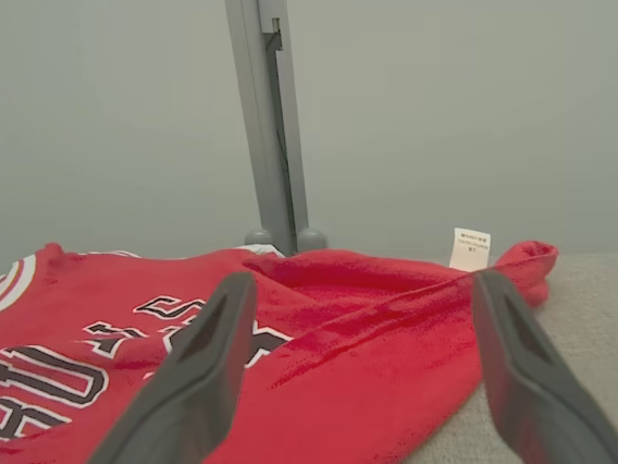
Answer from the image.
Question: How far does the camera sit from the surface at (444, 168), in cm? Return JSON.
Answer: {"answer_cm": 65.2}

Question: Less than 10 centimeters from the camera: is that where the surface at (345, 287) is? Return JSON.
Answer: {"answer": false}

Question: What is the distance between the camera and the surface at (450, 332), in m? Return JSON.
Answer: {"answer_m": 0.267}

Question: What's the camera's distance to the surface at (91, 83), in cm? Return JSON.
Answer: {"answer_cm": 67.1}

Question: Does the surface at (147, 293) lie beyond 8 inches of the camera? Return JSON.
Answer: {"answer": true}

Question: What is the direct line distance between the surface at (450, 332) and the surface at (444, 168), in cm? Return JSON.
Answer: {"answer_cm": 41.8}

